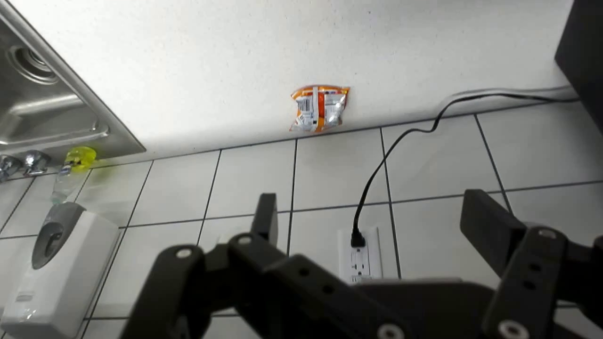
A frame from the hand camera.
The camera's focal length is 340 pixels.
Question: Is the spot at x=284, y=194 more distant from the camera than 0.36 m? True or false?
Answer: True

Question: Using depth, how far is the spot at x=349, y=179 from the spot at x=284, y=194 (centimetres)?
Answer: Roughly 14.4 cm

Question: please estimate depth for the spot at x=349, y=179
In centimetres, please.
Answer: Roughly 73.5 cm

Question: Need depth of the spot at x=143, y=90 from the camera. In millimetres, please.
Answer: Roughly 748 mm

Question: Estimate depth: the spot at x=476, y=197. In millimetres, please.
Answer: Roughly 144 mm

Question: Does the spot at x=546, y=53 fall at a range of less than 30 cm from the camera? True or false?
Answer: False

